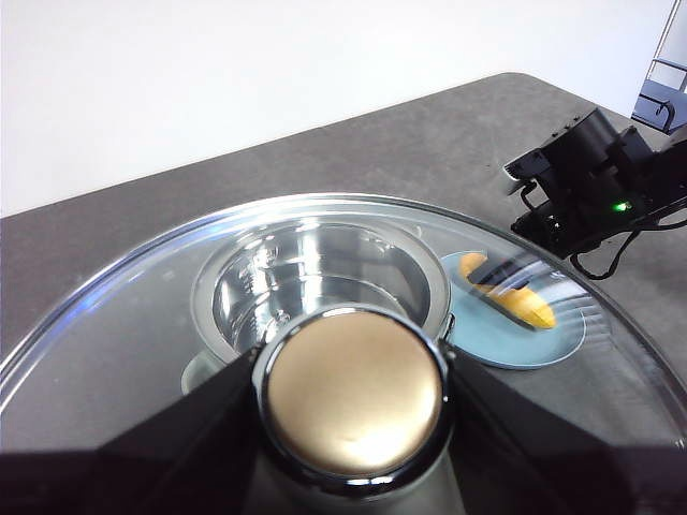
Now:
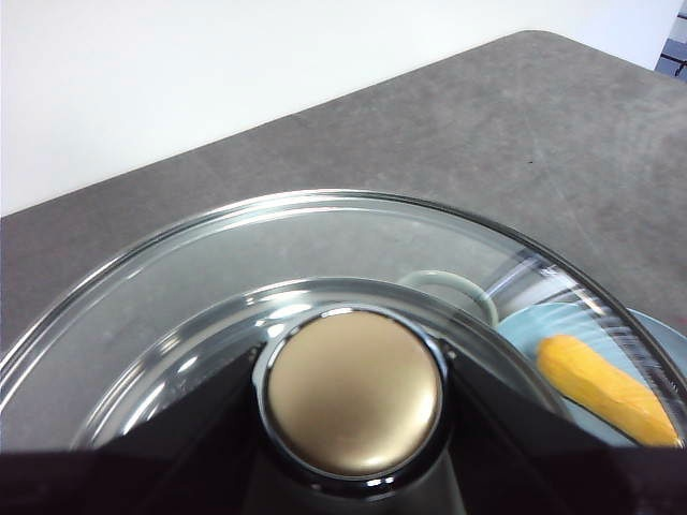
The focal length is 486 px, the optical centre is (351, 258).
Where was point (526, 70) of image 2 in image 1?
[500, 102]
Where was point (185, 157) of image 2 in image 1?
[240, 152]
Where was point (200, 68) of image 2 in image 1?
[256, 90]
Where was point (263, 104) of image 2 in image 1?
[298, 118]
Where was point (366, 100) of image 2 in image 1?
[374, 119]
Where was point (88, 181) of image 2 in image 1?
[174, 165]
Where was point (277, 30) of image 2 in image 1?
[311, 66]
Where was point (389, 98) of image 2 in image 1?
[392, 118]
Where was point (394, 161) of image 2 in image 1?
[390, 161]
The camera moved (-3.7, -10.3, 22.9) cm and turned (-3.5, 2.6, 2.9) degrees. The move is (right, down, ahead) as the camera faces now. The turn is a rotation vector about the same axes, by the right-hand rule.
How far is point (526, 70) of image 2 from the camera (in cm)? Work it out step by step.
In image 1: (500, 102)
Lens distortion: small
Corrected for the turn = (500, 102) rotated by (3.5, -2.6, -2.9) degrees = (470, 64)
Disparity in x = 470 − 526 = -56 px
Pixels from centre = 470 − 351 = 119 px
Depth = (focal length × move right − pixels from centre × move ahead) / disparity = (486 × (-3.7) − 119 × 22.9) / (-56) = (-1798.2 − 2725.1) / (-56) = -4523.3 / (-56) = 80.8 cm
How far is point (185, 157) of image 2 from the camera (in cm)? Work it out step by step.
In image 1: (240, 152)
Lens distortion: small
Corrected for the turn = (240, 152) rotated by (3.5, -2.6, -2.9) degrees = (209, 126)
Disparity in y = 126 − 157 = -31 px
Pixels from centre = 126 − 258 = -132 px
Depth = (focal length × move down − pixels from centre × move ahead) / disparity = (486 × (-10.3) − (-132) × 22.9) / (-31) = (-5005.8 − (-3022.8)) / (-31) = -1983 / (-31) = 64.0 cm
